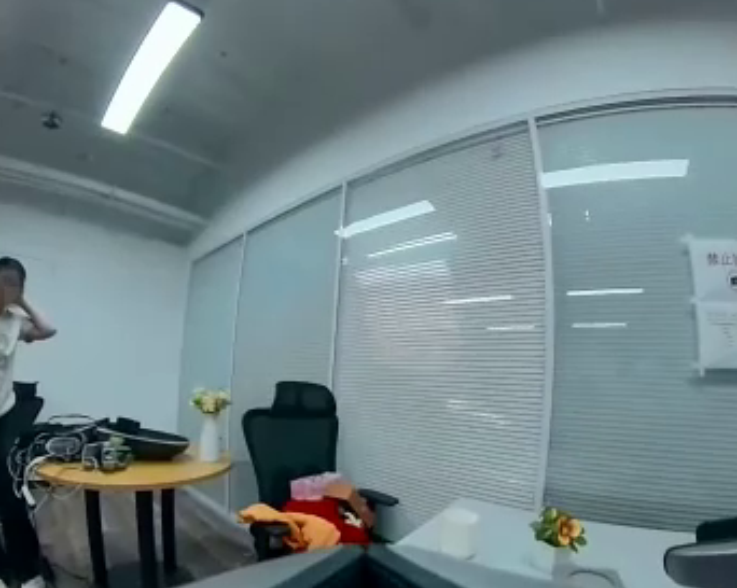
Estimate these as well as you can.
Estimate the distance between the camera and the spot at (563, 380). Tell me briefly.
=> 1.06 meters.
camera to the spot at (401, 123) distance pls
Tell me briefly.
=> 1.88 meters from the camera.
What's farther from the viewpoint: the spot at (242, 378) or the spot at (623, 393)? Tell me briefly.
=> It would be the spot at (242, 378).
